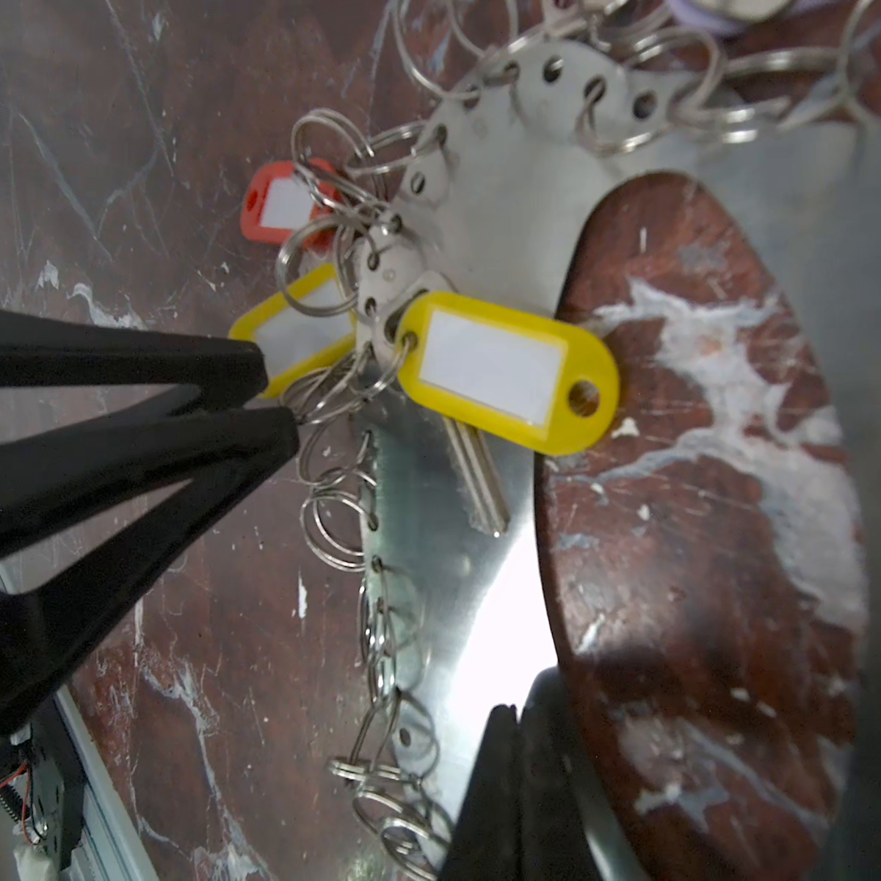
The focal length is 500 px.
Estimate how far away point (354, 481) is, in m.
0.132
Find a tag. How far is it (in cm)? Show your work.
Location: (512, 371)
Edges: (486, 431), (525, 313)
Size in pixels = sqrt((525 - 486)**2 + (431 - 313)**2) = 124 px
Physical size ~ 2.2 cm
Distance = focal length * physical size / size in pixels = 500 * 2.2 / 124 = 8.9 cm
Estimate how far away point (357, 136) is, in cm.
12.8
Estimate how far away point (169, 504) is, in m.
0.108
